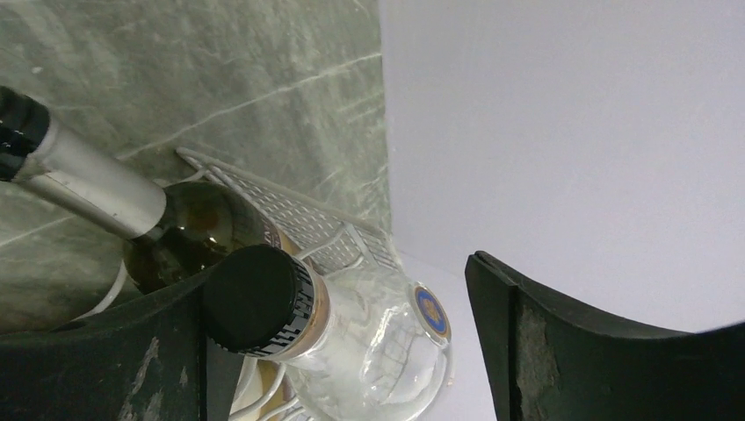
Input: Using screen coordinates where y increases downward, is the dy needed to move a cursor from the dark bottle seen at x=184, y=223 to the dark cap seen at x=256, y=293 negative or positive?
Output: positive
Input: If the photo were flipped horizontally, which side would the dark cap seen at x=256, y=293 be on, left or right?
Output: right
